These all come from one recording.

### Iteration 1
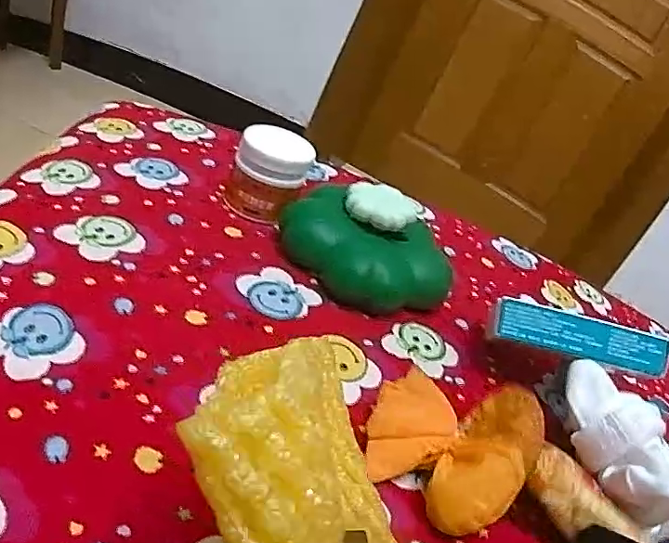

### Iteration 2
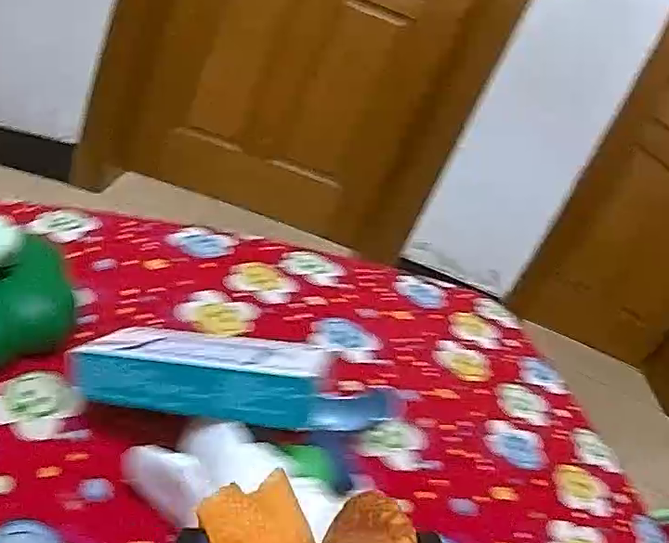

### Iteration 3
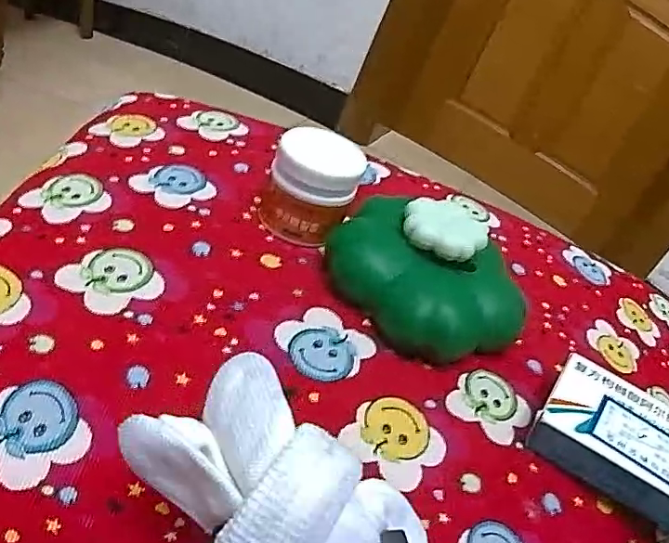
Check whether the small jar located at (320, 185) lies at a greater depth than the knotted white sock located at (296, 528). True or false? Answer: true
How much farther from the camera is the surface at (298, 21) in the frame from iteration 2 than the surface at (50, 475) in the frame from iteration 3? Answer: 1.41 meters
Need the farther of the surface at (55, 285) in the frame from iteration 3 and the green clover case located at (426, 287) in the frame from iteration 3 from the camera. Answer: the green clover case located at (426, 287) in the frame from iteration 3
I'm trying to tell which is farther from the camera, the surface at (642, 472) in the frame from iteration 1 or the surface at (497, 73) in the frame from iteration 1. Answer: the surface at (497, 73) in the frame from iteration 1
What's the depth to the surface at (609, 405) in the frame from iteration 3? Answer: 0.21 meters
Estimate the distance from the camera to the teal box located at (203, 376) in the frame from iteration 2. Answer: 0.18 meters
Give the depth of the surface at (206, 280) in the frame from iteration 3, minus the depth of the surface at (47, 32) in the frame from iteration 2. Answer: -1.12 meters
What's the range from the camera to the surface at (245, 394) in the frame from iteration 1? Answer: 0.11 meters
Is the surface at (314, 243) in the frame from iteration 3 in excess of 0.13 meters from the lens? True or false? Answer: true
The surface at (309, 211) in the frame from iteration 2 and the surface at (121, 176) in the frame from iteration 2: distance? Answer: 0.60 meters
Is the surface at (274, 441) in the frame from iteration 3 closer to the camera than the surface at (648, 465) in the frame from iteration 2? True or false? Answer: true
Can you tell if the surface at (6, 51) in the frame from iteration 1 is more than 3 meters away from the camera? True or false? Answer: false
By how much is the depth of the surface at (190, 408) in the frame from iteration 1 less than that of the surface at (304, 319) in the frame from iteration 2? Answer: 0.13 meters
